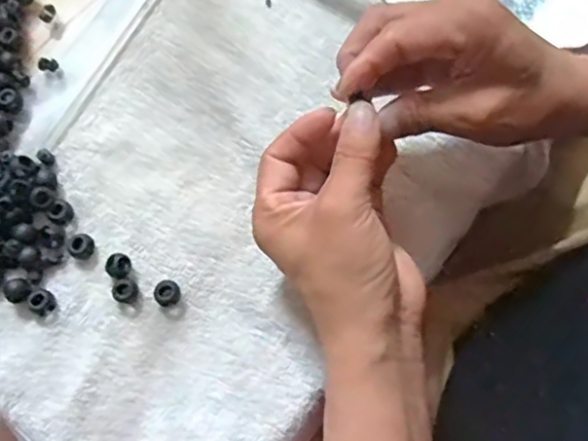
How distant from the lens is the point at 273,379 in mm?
369

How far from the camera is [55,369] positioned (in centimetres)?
37.3

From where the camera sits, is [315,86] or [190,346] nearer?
[190,346]

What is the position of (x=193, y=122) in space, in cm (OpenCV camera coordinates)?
(-6.8, -6.6, 42.5)

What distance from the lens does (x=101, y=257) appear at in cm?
39.5

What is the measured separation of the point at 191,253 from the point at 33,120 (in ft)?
0.474

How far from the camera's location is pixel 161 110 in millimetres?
428

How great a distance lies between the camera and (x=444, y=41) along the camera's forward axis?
1.030 ft

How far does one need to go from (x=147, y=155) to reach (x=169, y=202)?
3.8 cm

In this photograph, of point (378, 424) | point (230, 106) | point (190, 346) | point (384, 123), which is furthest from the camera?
point (230, 106)

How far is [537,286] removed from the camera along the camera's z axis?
0.415m

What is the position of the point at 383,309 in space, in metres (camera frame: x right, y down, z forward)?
(0.044, 0.043, 0.306)

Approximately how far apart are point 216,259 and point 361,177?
121mm

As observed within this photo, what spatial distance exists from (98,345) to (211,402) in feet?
0.251

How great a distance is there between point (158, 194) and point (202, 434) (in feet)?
0.500

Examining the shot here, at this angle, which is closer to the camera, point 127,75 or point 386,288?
point 386,288

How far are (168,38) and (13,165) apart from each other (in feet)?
0.450

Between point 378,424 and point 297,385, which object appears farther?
point 297,385

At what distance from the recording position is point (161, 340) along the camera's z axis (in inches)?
14.91

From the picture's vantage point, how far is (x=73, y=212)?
0.403 metres

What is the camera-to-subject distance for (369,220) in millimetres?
308

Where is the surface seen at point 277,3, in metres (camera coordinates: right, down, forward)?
(-0.011, -0.156, 0.452)

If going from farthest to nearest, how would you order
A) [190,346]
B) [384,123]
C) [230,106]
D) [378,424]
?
[230,106], [190,346], [384,123], [378,424]
